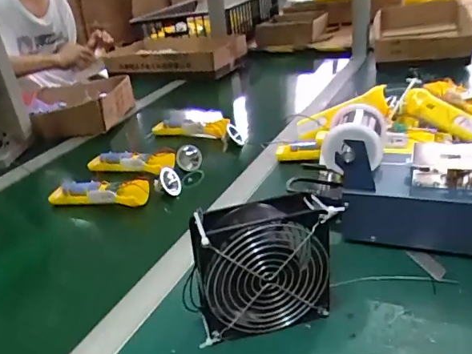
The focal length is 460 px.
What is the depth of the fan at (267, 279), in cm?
44.5
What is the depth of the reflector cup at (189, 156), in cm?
83.1
